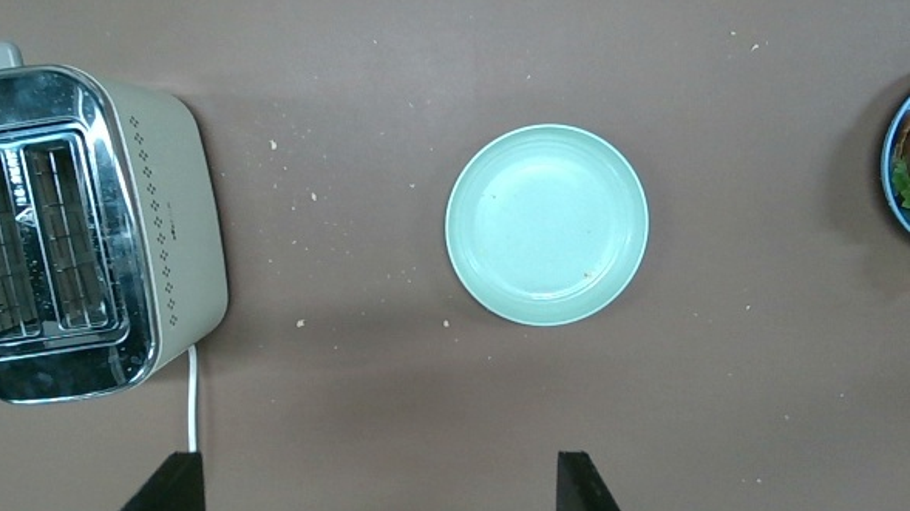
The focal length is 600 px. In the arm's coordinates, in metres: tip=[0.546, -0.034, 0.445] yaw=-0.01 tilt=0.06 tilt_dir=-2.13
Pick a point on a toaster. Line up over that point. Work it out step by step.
Toaster: pixel (70, 209)
Going straight down, the gripper lands at: (425, 236)
Gap right in the picture ≈ -0.268 m
Gap up in the picture ≈ 0.046 m
Picture right, in the arm's axes = (cos(yaw), sin(yaw)) = (cos(-0.01), sin(-0.01)) = (1.000, -0.010)
Picture up, in the arm's axes = (-sin(yaw), cos(yaw)) = (0.010, 1.000)
Move = gap right * picture right + gap up * picture up = -0.268 * (1.000, -0.010) + 0.046 * (0.010, 1.000) = (-0.268, 0.049) m
Target = tip + move = (0.546, -0.034) + (-0.268, 0.049) = (0.278, 0.015) m
Length of the move = sqrt((-0.268)^2 + 0.049^2) = 0.272 m
Already lined up (within 0.02 m)? 0.272 >= 0.02, so no
